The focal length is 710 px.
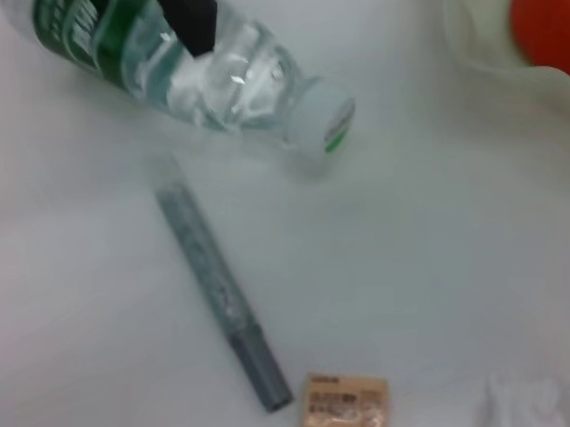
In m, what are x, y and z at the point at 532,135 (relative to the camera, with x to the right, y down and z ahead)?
(0.119, -0.038, 0.337)

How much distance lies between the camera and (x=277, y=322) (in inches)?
11.69

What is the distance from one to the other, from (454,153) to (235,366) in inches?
5.57

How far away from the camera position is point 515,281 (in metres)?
0.301

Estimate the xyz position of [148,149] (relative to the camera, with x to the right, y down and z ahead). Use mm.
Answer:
(-65, -31, 343)

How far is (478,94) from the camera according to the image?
1.151ft

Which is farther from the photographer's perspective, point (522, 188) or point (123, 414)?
point (522, 188)

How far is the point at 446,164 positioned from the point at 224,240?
0.109 m

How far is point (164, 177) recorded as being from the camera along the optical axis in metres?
0.335

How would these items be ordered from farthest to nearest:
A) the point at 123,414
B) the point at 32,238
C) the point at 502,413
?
the point at 32,238 → the point at 123,414 → the point at 502,413

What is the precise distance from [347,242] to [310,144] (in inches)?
1.82

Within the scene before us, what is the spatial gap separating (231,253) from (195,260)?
1.7cm

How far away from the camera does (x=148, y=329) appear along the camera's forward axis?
298mm

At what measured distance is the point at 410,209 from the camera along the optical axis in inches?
12.62

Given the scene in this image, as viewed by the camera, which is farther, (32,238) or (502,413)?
(32,238)

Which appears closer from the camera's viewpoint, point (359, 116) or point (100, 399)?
point (100, 399)

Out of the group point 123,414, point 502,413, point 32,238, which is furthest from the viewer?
point 32,238

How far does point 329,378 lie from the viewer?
274 mm

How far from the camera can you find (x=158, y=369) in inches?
11.41

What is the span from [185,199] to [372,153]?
0.090 meters

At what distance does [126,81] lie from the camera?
0.324 m

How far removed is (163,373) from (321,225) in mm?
91

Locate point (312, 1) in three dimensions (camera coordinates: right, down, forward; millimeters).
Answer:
(15, -116, 387)
